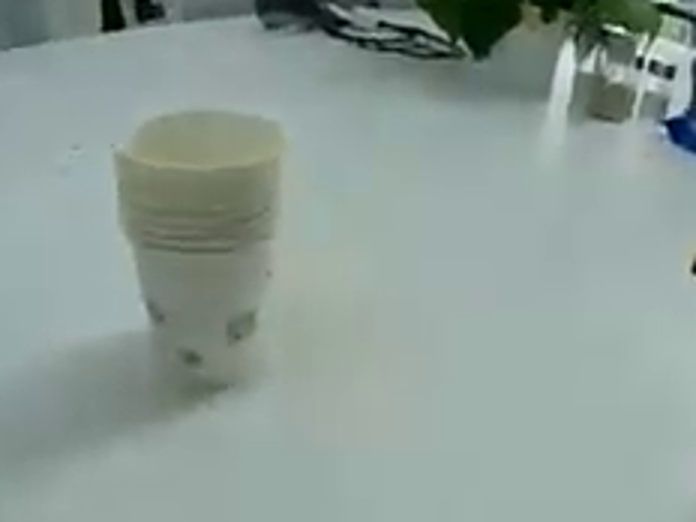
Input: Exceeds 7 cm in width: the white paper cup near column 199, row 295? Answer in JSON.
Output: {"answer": false}
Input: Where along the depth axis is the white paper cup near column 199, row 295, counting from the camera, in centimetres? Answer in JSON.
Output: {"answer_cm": 27}
